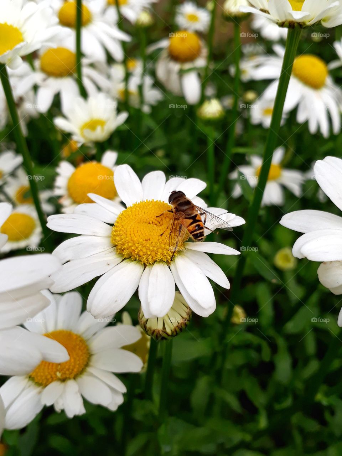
(1) Would a ruler show the daisy flower at column 138, row 248 as wider than 0.9 inches?
Solution: yep
(2) Would a ruler show the hoverfly at column 190, row 220 as wider than 1 inch?
Solution: nope
(3) The hoverfly at column 190, row 220 or the flower stalk at column 234, row 112: which one is nearer the camera? Answer in a sentence.
Solution: Depth-wise, of the hoverfly at column 190, row 220 and the flower stalk at column 234, row 112, the nearer is the hoverfly.
(4) length the unopened daisy bud at column 167, row 320 please
Answer in a sentence.
Solution: The object referred to as the unopened daisy bud at column 167, row 320 is roughly 0.4 inches long.
(5) How wide is the dense yellow disc florets at column 145, row 232 where the fingers would close on it? Answer in a sentence.
Solution: Width-wise, the dense yellow disc florets at column 145, row 232 comes in at 0.6 inches.
(6) Could you work out the distance between the flower stalk at column 234, row 112 and the green stem at column 268, row 153? Answer in a sentence.
Solution: A straight line from the flower stalk at column 234, row 112 to the green stem at column 268, row 153 would be 2.6 inches long.
